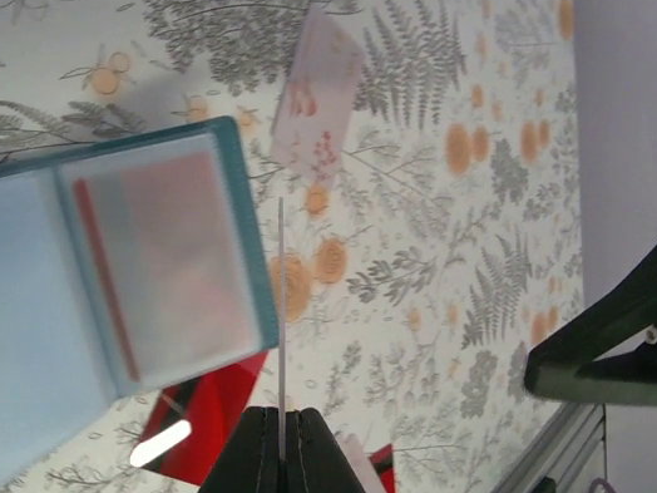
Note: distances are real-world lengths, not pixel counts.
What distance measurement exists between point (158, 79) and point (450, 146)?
0.263 m

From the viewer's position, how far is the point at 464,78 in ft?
1.458

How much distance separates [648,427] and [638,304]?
72.1 centimetres

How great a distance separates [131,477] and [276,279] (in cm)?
11.9

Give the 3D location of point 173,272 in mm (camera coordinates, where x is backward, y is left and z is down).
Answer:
(-213, 63, 11)

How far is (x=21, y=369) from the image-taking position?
17.4cm

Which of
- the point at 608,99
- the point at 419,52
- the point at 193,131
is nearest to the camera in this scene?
the point at 193,131

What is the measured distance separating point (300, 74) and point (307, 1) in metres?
0.043

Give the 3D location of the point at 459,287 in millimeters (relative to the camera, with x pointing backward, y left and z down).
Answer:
(-453, -104, 33)

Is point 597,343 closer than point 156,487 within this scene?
Yes

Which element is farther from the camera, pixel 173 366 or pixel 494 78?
pixel 494 78

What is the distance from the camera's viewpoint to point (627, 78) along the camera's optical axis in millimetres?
672

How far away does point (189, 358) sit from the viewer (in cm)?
22.1

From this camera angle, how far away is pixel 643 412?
0.757 meters

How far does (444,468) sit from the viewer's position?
1.471 ft

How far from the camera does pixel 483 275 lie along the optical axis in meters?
0.487

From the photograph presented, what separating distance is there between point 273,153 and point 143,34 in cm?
9.0

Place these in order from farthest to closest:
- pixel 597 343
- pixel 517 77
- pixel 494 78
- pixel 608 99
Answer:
1. pixel 608 99
2. pixel 517 77
3. pixel 494 78
4. pixel 597 343

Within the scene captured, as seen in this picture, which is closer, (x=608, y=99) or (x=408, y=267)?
(x=408, y=267)

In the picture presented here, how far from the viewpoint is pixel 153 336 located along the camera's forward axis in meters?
0.213

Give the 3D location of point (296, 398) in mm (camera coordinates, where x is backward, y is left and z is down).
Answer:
(-310, 19, 86)

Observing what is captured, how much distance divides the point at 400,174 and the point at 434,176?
0.147ft

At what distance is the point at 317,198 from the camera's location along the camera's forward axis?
0.316 meters
